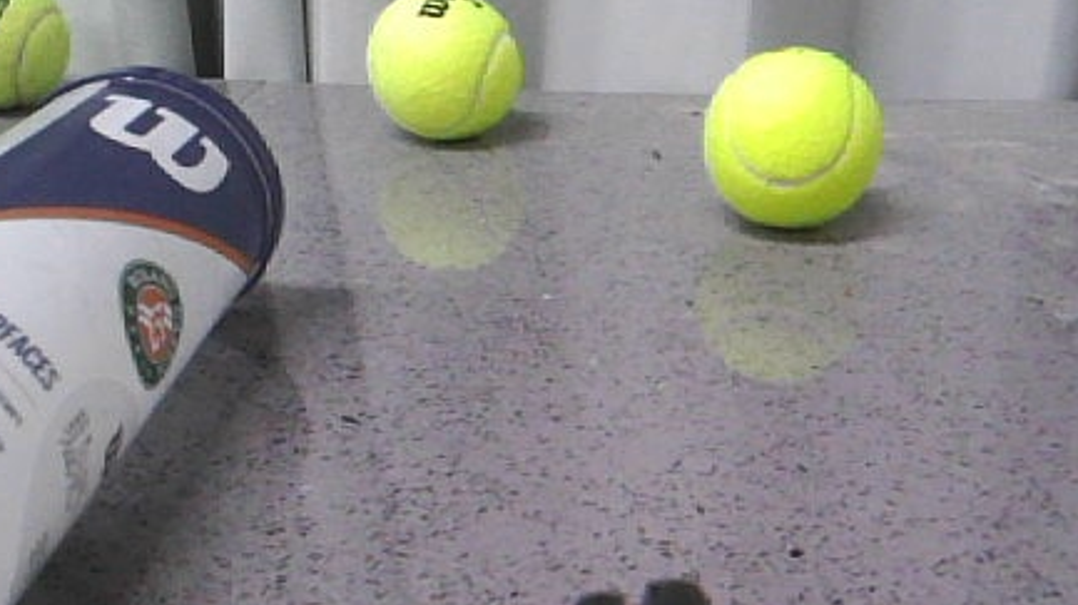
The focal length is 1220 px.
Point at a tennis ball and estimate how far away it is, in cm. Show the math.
Location: (790, 123)
Endpoints: (794, 48), (794, 227)
Apparent size = 227 - 48 = 179 px
Physical size ≈ 6.5 cm
Depth = focal length · physical size / apparent size = 1220 · 6.5 / 179 = 44.3 cm
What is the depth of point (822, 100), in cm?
43.9
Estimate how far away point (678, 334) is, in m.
0.383
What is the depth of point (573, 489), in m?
0.301
